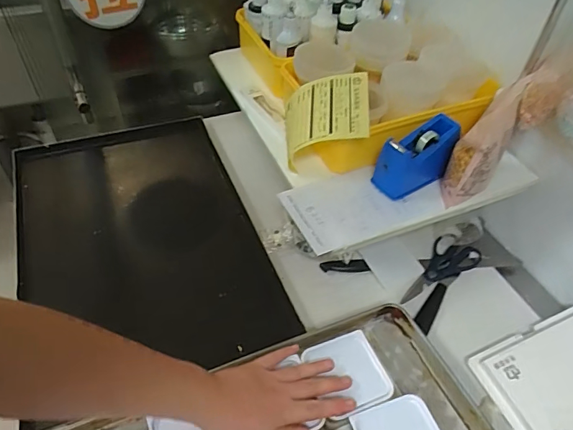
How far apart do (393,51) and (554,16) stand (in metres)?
0.236

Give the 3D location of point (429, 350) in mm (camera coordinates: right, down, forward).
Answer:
(216, 204, 666)

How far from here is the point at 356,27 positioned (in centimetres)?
81.8

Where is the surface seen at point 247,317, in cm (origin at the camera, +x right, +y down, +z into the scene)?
(-6.5, 17.1, 74.0)

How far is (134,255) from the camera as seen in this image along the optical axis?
0.851 metres

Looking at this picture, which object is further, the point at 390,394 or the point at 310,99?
the point at 310,99

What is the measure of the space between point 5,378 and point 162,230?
0.537 metres

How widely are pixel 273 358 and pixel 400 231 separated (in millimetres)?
271

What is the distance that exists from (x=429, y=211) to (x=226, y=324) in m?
0.373

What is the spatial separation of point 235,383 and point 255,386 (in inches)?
1.01

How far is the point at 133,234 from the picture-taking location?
87.1cm

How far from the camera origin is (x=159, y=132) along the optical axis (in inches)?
39.77

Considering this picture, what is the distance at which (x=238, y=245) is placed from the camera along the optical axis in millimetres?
829

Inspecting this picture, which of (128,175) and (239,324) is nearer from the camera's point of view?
(239,324)

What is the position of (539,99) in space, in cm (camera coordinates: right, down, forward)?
(37.7, -17.3, 66.1)

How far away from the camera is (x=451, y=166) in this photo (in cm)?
65.4

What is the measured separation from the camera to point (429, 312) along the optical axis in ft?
2.420

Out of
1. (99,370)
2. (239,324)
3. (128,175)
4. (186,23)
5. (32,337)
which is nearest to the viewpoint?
(32,337)

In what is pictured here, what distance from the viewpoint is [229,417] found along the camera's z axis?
451 millimetres

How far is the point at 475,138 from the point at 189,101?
7.256ft

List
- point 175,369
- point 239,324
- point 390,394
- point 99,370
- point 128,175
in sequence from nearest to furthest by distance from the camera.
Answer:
point 99,370 → point 175,369 → point 390,394 → point 239,324 → point 128,175

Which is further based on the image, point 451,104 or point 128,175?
point 128,175

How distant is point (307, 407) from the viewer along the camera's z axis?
19.71 inches
